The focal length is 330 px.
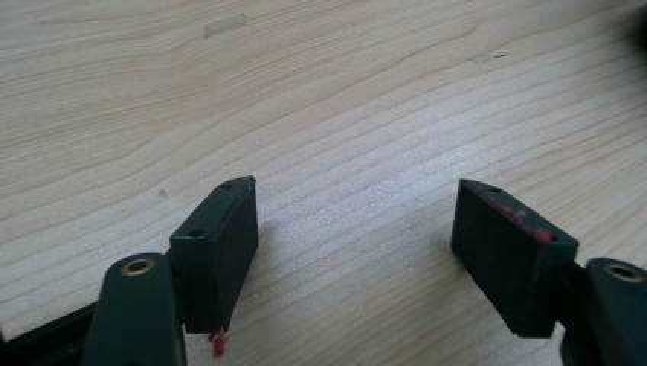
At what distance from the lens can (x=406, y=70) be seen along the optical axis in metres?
0.15

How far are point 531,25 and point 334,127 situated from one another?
119mm

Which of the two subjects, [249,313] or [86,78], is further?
[86,78]

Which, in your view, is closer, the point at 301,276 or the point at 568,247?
the point at 568,247

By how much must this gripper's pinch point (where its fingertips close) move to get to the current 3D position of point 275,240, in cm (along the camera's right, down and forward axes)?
(-2.6, 1.2, -0.3)

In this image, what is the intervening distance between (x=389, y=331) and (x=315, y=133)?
76 millimetres

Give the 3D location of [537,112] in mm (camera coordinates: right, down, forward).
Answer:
(90, -30, 137)

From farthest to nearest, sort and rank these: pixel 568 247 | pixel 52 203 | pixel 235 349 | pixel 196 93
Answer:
pixel 196 93, pixel 52 203, pixel 235 349, pixel 568 247

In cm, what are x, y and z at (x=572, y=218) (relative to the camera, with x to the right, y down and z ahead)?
(8.7, 1.2, 11.4)

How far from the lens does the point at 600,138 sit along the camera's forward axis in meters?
0.13

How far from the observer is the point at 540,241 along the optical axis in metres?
0.06

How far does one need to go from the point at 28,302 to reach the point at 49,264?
0.039 ft

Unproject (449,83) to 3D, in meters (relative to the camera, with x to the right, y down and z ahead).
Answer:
(0.055, -0.044, 0.145)

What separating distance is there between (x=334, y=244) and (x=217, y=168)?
5.2 centimetres

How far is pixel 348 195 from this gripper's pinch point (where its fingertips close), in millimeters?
6

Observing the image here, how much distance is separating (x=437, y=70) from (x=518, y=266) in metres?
0.11

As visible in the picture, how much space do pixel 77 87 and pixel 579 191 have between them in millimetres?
207

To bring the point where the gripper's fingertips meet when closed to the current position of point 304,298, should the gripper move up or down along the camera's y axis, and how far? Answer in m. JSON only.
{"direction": "down", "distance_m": 0.028}

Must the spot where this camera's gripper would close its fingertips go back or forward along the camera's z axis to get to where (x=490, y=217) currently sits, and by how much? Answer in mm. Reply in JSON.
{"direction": "back", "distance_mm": 37}

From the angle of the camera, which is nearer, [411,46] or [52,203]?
[52,203]

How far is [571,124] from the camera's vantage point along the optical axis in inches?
5.30

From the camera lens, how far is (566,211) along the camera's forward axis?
0.379ft

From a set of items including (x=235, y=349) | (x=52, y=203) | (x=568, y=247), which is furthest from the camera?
(x=52, y=203)

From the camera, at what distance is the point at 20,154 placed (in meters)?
0.13

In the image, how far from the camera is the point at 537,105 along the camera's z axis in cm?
13.9

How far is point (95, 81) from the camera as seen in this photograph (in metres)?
0.14

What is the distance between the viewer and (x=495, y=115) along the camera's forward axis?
5.39 inches
